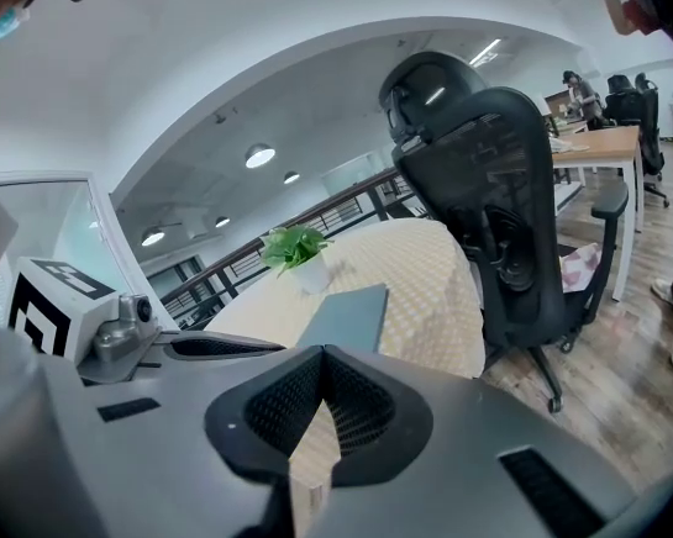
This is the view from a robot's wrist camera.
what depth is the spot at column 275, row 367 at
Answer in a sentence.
The estimated depth of the spot at column 275, row 367 from the camera is 3.1 inches.
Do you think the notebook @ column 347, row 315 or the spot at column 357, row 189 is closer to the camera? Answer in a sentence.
Looking at the notebook @ column 347, row 315 and the spot at column 357, row 189, the camera sits closer to the notebook @ column 347, row 315.
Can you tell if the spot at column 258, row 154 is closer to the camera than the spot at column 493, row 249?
No
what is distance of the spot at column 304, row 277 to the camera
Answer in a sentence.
The camera sees the spot at column 304, row 277 at a depth of 19.0 inches.
